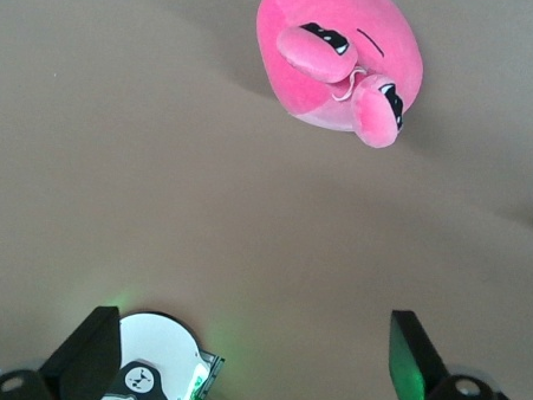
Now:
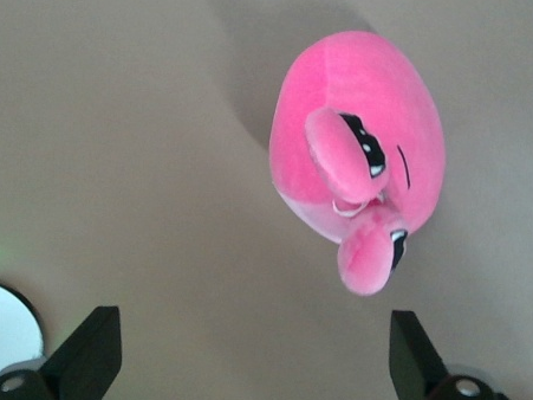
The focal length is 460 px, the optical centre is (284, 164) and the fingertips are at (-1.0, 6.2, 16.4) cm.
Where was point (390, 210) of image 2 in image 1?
[374, 75]
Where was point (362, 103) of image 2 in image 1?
[315, 13]
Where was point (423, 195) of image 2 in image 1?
[401, 57]
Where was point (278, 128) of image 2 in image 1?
[270, 70]
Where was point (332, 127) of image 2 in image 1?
[294, 35]
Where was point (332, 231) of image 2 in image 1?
[344, 119]
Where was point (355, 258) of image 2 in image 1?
[362, 120]
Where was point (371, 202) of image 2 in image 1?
[355, 76]
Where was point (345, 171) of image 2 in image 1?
[317, 59]
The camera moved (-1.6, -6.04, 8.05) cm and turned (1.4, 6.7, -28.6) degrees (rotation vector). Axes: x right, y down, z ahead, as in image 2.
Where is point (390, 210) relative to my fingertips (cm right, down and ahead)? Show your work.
In image 1: (374, 75)
Lens distortion: small
With the camera's turn undone = (374, 75) rotated by (-1.4, -6.7, 28.6) degrees = (349, 127)
Shift in y = 127 − 210 = -83 px
Pixels from centre = 127 − 164 = -37 px
Depth = (focal length × move down − pixels from centre × move ahead) ÷ shift = (460 × (-6.04) − (-37) × 8.05) ÷ (-83) = (-2778.4 − (-297.85)) ÷ (-83) = -2480.55 ÷ (-83) = 29.9 cm
Right of the camera = (x − centre x) × depth ÷ focal length = (390 − 284) × 29.9 ÷ 460 = 6.9 cm
Down from the camera = (y − centre y) × depth ÷ focal length = (210 − 164) × 29.9 ÷ 460 = 3.0 cm
From the fingertips = (right, down, depth) − fingertips = (6.9, 3.0, 29.9) − (-1.0, 6.2, 16.4) = (7.9, -3.2, 13.5) cm
Between the fingers? no
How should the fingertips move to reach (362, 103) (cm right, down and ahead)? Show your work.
In image 1: (315, 13)
Lens distortion: small
With the camera's turn undone = (315, 13) rotated by (-1.4, -6.7, 28.6) degrees = (328, 46)
Shift in y = 46 − 103 = -57 px
Pixels from centre = 46 − 164 = -118 px
Depth = (focal length × move down − pixels from centre × move ahead) ÷ shift = (460 × (-6.04) − (-118) × 8.05) ÷ (-57) = (-2778.4 − (-949.9)) ÷ (-57) = -1828.5 ÷ (-57) = 32.1 cm
Right of the camera = (x − centre x) × depth ÷ focal length = (362 − 284) × 32.1 ÷ 460 = 5.4 cm
Down from the camera = (y − centre y) × depth ÷ focal length = (103 − 164) × 32.1 ÷ 460 = -4.3 cm
From the fingertips = (right, down, depth) − fingertips = (5.4, -4.3, 32.1) − (-1.0, 6.2, 16.4) = (6.4, -10.5, 15.7) cm
Between the fingers? no
